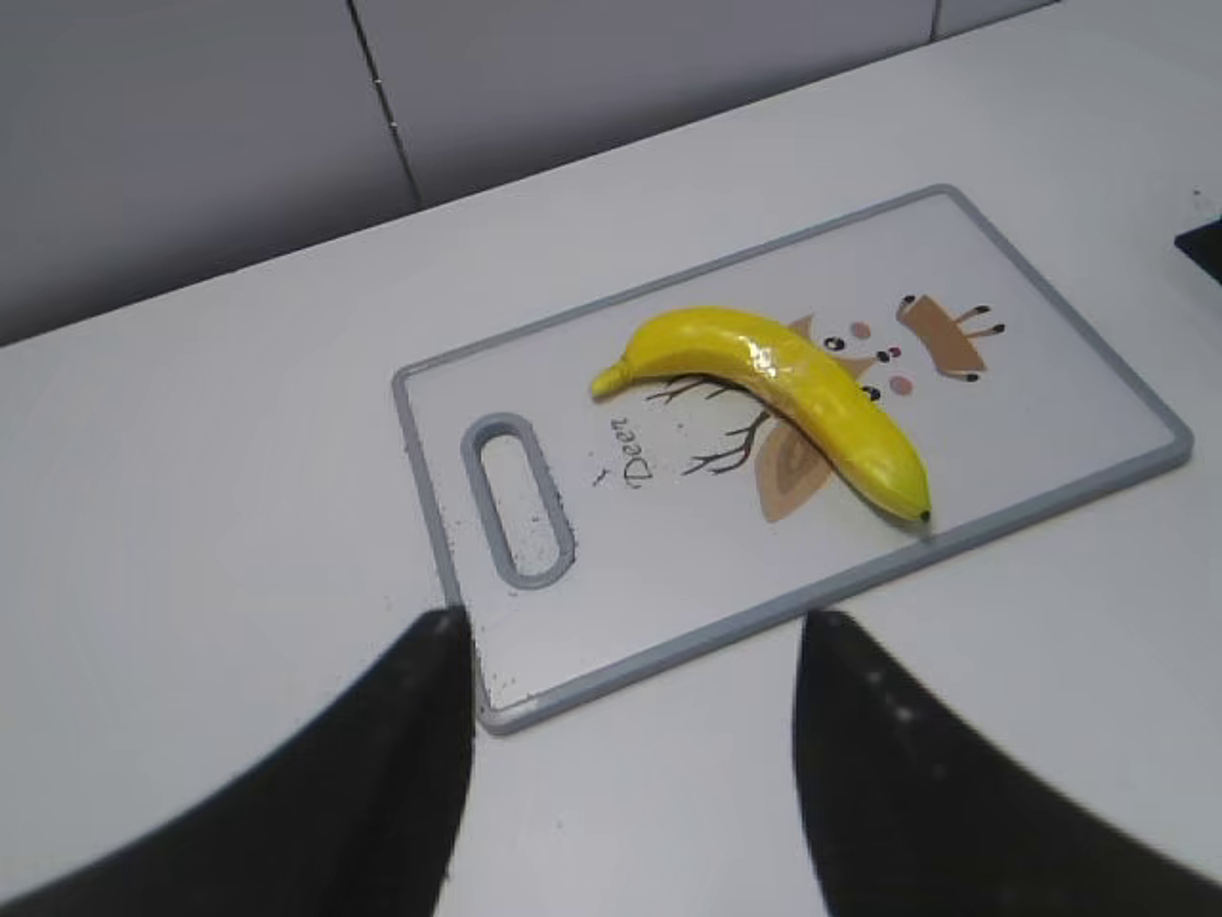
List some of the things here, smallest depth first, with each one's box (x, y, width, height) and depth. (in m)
white cutting board: [393, 187, 798, 545]; 0.460 m
yellow banana: [592, 308, 338, 214]; 0.471 m

